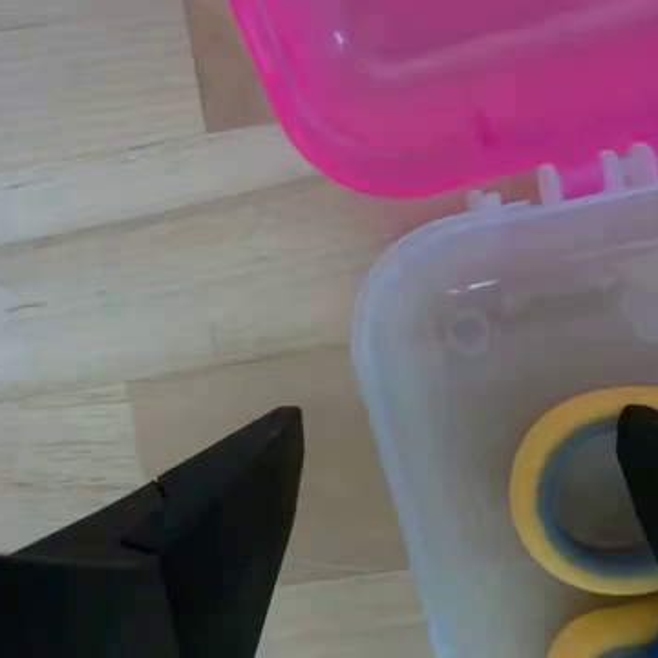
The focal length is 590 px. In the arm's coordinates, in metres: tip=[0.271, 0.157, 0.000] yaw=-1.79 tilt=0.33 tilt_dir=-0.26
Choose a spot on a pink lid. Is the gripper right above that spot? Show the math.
Pink lid: at (437, 94)
Where the gripper would land: (455, 433)
Gap right in the image ≈ -0.003 m
Gap up in the image ≈ 0.066 m
Image right, in the arm's axes = (cos(yaw), sin(yaw)) = (cos(-1.79), sin(-1.79)) = (-0.217, -0.976)
Image up, in the arm's axes = (-sin(yaw), cos(yaw)) = (0.976, -0.217)
Move = gap right × image right + gap up × image up = -0.003 × (-0.217, -0.976) + 0.066 × (0.976, -0.217) = (0.065, -0.011) m
Target = tip + move = (0.271, 0.157) + (0.065, -0.011) = (0.336, 0.146) m
Distance to move = √(0.065² + (-0.011)²) = 0.066 m
Lined up (within 0.02 m)? 0.066 ≥ 0.02, so no
